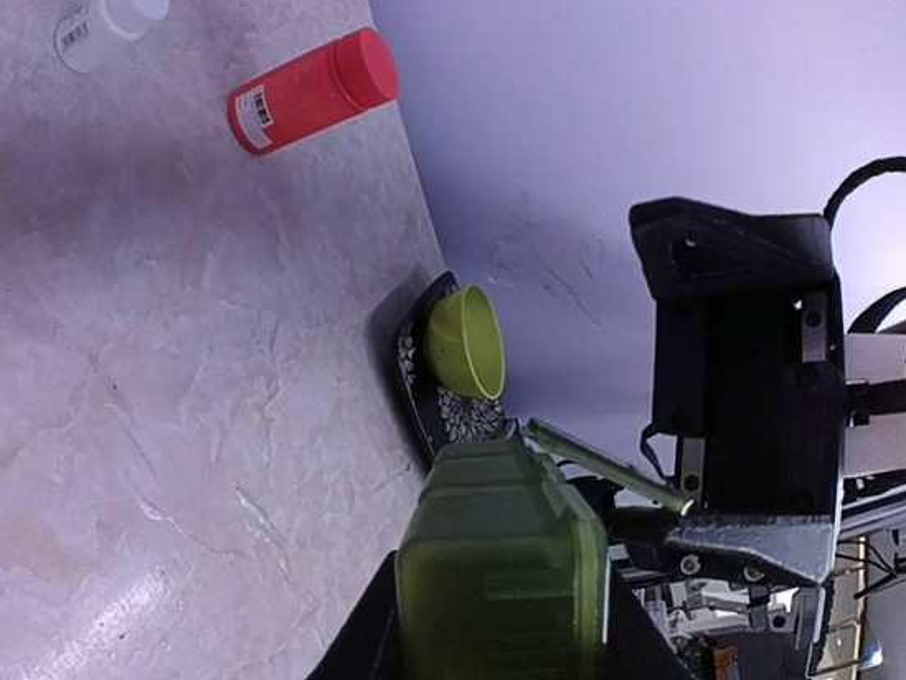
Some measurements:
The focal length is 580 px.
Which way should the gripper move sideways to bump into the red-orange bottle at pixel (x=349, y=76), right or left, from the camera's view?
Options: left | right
left
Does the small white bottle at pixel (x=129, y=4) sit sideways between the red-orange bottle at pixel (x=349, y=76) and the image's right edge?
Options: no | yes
no
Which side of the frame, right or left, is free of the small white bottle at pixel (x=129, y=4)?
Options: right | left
right
